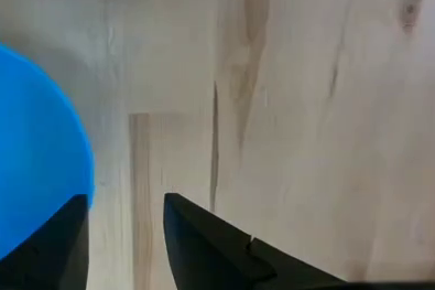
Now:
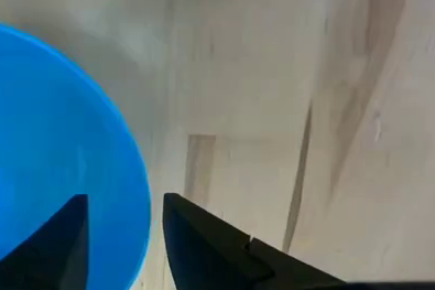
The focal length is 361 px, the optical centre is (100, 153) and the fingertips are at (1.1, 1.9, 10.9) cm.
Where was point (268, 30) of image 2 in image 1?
[177, 31]
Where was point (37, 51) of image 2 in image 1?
[9, 55]
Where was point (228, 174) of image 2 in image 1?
[162, 142]
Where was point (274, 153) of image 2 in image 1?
[194, 122]
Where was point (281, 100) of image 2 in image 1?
[193, 82]
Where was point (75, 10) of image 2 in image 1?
[34, 23]
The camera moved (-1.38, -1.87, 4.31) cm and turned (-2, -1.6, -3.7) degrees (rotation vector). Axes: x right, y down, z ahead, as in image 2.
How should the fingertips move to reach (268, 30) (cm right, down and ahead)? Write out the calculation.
In image 1: (177, 31)
Lens distortion: small
Corrected for the turn = (177, 31) rotated by (2, 1.6, 3.7) degrees = (197, 22)
Disparity in x = 197 − 268 = -71 px
Pixels from centre = 197 − 100 = 97 px
Depth = (focal length × move right − pixels from centre × move ahead) ÷ disparity = (361 × (-1.38) − 97 × 4.31) ÷ (-71) = (-498.18 − 418.07) ÷ (-71) = -916.25 ÷ (-71) = 12.9 cm
Right of the camera = (x − centre x) × depth ÷ focal length = (268 − 100) × 12.9 ÷ 361 = 6.0 cm
Down from the camera = (y − centre y) × depth ÷ focal length = (30 − 153) × 12.9 ÷ 361 = -4.4 cm
Offset = (right, down, depth) − fingertips = (6.0, -4.4, 12.9) − (1.1, 1.9, 10.9) = (4.9, -6.3, 2.0) cm
Between the fingers? no
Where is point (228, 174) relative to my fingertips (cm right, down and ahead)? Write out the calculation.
In image 1: (162, 142)
Lens distortion: small
Corrected for the turn = (162, 142) rotated by (2, 1.6, 3.7) degrees = (174, 134)
Disparity in x = 174 − 228 = -54 px
Pixels from centre = 174 − 100 = 74 px
Depth = (focal length × move right − pixels from centre × move ahead) ÷ disparity = (361 × (-1.38) − 74 × 4.31) ÷ (-54) = (-498.18 − 318.94) ÷ (-54) = -817.12 ÷ (-54) = 15.1 cm
Right of the camera = (x − centre x) × depth ÷ focal length = (228 − 100) × 15.1 ÷ 361 = 5.4 cm
Down from the camera = (y − centre y) × depth ÷ focal length = (174 − 153) × 15.1 ÷ 361 = 0.9 cm
Offset = (right, down, depth) − fingertips = (5.4, 0.9, 15.1) − (1.1, 1.9, 10.9) = (4.3, -1.0, 4.2) cm
Between the fingers? no
